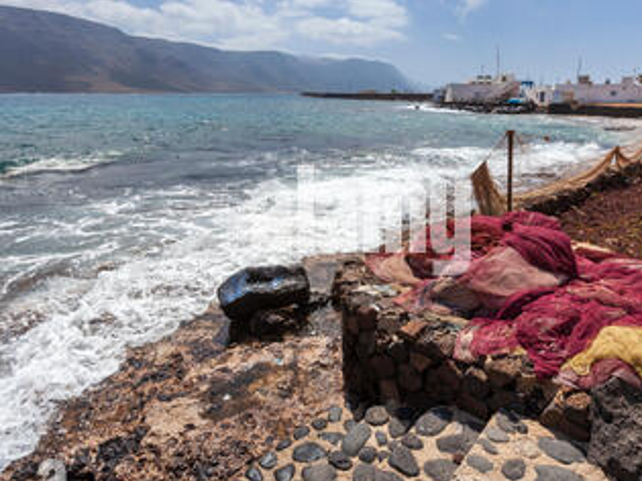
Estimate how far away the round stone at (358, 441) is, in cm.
332.1
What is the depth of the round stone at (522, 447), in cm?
276.2
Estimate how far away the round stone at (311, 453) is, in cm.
328.5
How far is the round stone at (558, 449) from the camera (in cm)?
271.1
